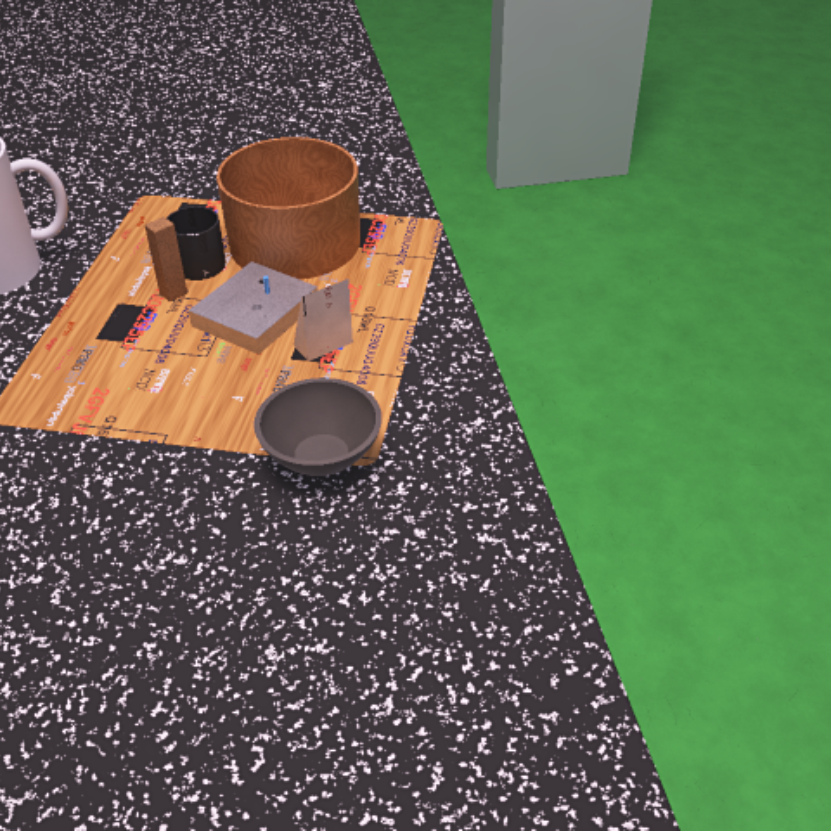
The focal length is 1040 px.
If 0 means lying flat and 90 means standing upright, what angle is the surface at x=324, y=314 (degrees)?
90
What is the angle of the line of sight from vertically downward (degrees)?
47
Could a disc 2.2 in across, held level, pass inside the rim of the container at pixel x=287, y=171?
Yes.
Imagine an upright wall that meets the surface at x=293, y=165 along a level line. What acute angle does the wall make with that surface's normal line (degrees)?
89
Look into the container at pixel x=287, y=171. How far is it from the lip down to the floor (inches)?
2.7
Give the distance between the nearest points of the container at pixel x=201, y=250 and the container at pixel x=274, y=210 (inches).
0.2
